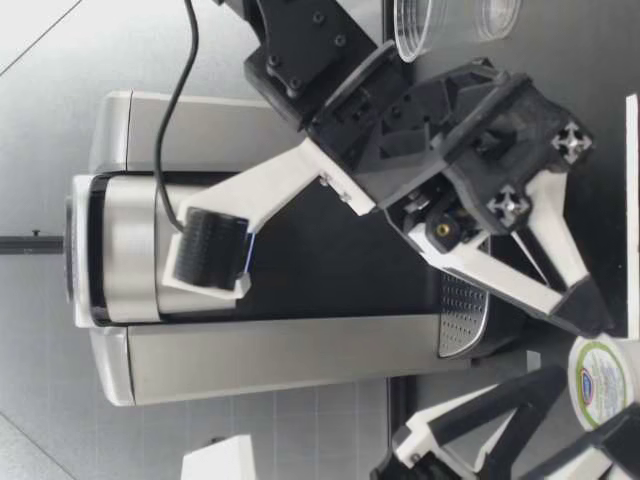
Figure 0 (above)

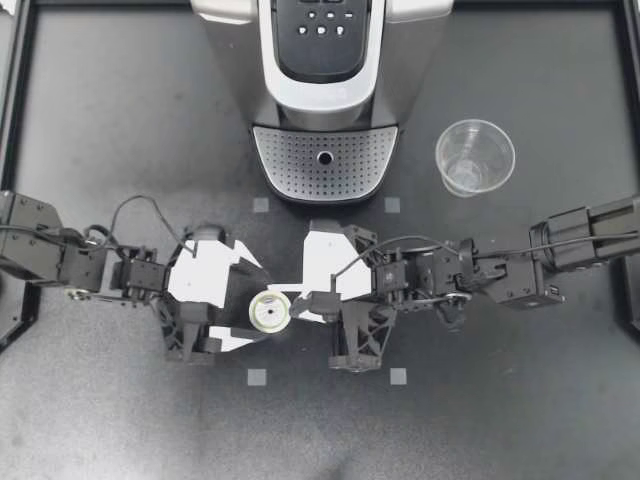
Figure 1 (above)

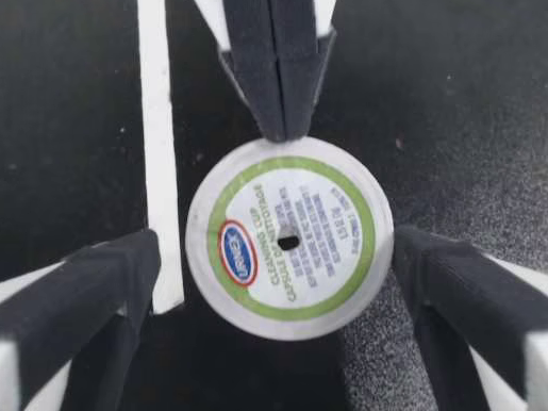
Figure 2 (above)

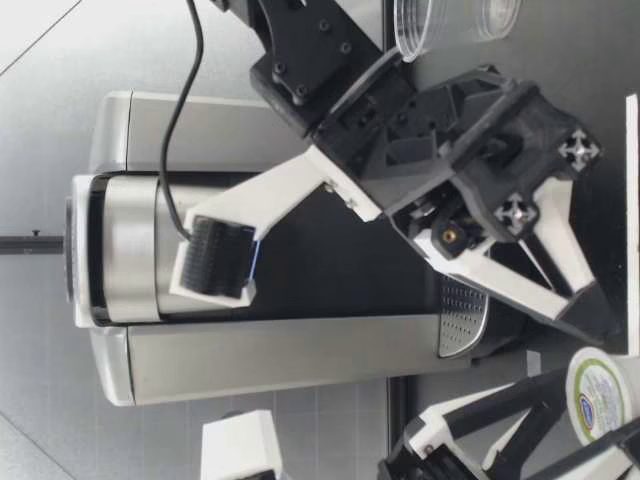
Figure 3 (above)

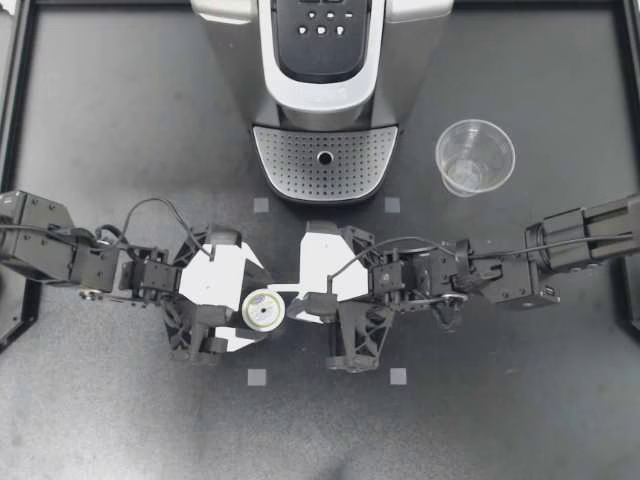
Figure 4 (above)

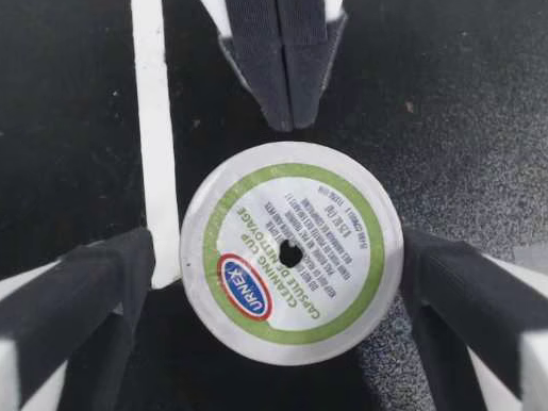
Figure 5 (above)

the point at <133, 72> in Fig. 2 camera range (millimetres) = 217
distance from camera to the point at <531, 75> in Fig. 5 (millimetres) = 197
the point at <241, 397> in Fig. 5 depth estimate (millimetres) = 182
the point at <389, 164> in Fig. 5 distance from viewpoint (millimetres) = 193
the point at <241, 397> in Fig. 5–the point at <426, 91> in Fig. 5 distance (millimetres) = 101
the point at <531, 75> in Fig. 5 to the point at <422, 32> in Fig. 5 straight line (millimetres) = 34
